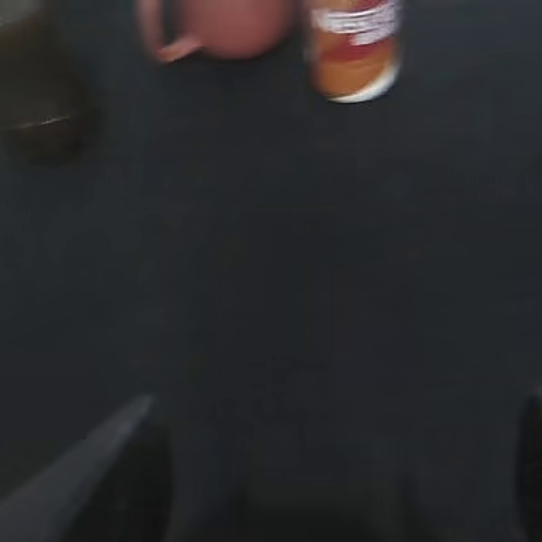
Q1. What's the hand-relative offset to the orange can at (x=354, y=47)?
a. 0.01 m to the right, 0.05 m up, 0.32 m forward b. 0.01 m to the right, 0.05 m down, 0.32 m forward
A1. a.

